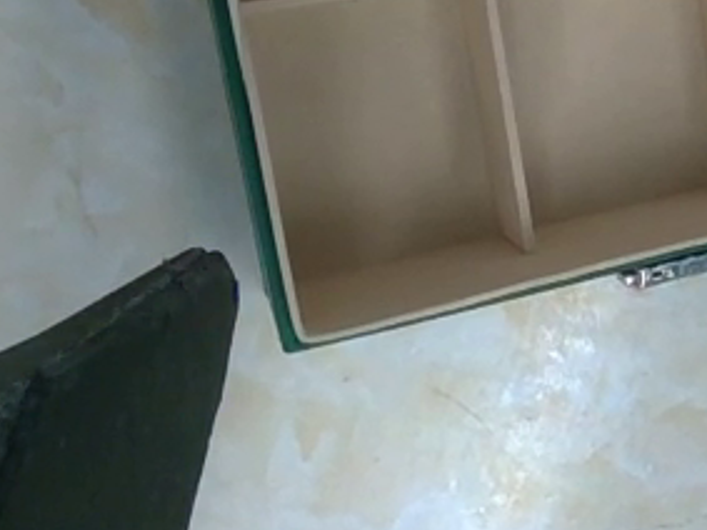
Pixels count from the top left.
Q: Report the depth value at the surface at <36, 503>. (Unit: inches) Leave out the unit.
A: 4.0
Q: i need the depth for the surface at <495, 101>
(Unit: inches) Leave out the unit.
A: 12.0
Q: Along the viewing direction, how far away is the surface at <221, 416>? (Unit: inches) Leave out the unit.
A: 13.7
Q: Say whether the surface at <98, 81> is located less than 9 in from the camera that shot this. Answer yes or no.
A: no
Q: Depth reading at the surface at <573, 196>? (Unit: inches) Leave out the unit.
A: 13.4
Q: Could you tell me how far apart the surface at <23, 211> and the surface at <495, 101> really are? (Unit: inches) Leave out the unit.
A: 5.4
